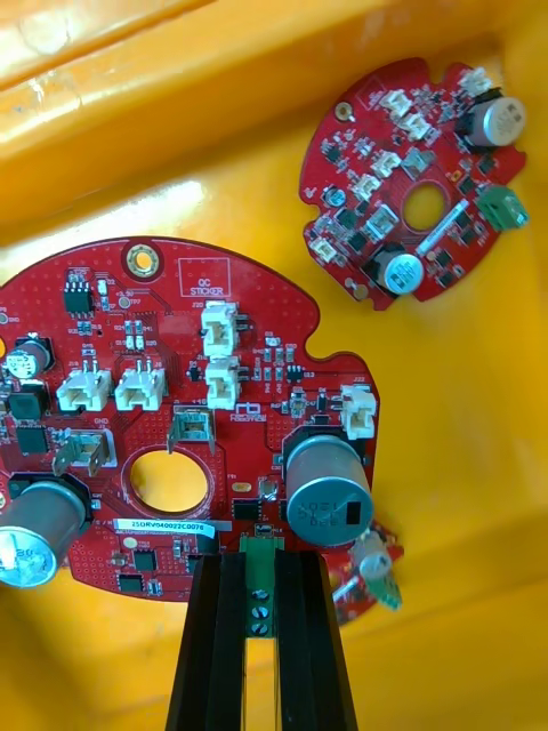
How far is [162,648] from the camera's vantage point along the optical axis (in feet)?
0.822

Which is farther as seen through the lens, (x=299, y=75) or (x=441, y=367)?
(x=441, y=367)

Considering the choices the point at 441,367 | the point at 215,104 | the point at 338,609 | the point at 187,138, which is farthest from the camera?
the point at 338,609

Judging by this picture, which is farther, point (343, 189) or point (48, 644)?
point (48, 644)

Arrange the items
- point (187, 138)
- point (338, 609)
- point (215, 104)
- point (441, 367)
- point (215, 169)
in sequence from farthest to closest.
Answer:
point (338, 609) > point (441, 367) > point (215, 169) > point (187, 138) > point (215, 104)

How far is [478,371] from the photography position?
0.210 meters

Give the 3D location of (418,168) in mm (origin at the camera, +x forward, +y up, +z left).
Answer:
(174, 73, -61)

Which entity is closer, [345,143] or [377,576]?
[345,143]

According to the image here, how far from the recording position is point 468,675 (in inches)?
8.78

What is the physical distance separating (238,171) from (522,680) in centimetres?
26.8

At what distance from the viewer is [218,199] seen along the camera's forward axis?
18.2cm

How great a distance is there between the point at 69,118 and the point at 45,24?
2.1 centimetres

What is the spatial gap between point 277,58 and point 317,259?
7.5 centimetres

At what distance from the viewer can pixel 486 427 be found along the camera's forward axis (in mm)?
219

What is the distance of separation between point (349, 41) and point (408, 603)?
0.264 m

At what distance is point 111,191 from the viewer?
0.180m

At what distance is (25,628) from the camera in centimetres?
23.7

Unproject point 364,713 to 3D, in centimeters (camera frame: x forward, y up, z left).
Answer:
(22.4, -18.1, -5.1)

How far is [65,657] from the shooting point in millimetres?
249

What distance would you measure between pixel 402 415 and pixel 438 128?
0.123 meters

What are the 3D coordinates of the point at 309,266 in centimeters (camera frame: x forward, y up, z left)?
(19.1, 3.7, -2.0)

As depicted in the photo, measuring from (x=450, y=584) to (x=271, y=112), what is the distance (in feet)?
0.823

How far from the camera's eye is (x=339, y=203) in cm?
17.2
